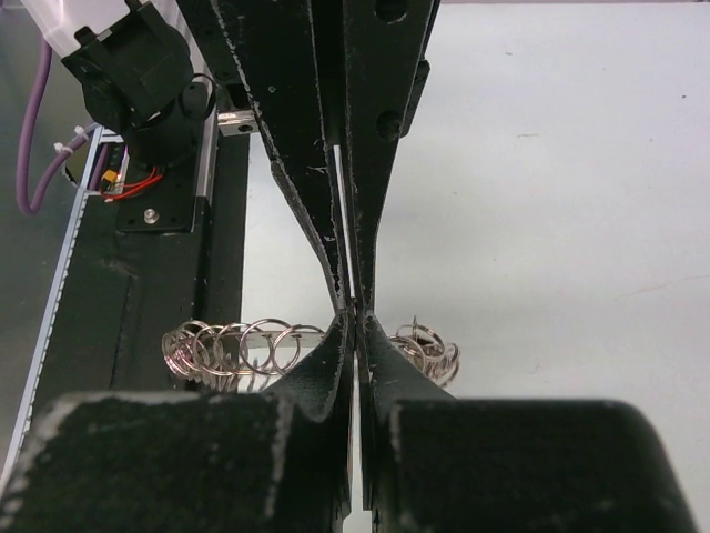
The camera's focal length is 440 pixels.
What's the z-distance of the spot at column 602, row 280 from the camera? about 417 millimetres
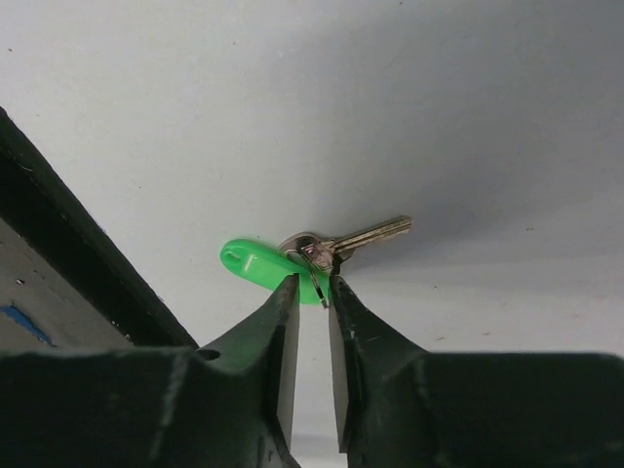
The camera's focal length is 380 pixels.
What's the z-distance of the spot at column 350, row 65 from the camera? about 98 millimetres
